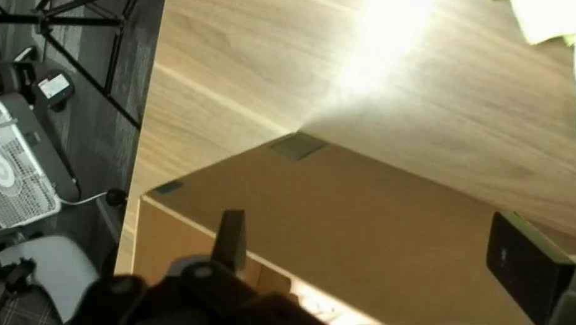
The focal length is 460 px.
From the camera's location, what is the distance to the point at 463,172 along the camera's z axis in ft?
1.613

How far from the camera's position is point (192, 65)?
0.622 m

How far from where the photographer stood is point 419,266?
0.333 m

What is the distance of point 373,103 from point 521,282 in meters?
0.394

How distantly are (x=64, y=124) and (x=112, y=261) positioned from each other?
613 millimetres

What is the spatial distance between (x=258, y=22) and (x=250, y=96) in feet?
0.307

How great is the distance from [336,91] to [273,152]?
0.382ft

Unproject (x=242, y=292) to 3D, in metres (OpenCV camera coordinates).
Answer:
(-0.011, 0.030, 0.106)

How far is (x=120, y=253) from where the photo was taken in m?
0.790

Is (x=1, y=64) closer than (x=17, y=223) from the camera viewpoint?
Yes

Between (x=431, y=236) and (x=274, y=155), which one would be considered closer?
(x=431, y=236)

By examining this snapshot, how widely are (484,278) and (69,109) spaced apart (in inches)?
74.37

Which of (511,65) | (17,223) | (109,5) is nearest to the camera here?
(511,65)

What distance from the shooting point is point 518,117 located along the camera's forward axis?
0.455 meters

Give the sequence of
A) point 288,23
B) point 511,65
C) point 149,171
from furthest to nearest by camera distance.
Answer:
point 149,171 > point 288,23 > point 511,65

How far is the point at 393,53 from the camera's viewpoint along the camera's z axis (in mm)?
495

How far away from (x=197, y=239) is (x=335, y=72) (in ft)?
0.811

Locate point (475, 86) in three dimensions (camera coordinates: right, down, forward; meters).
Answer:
(0.190, -0.077, 0.466)

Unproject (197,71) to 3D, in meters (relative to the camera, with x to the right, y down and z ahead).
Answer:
(-0.123, -0.124, 0.621)

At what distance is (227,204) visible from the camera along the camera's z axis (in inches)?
14.04

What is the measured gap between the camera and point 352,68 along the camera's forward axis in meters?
0.521

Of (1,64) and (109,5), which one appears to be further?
(1,64)

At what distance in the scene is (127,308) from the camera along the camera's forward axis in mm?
99
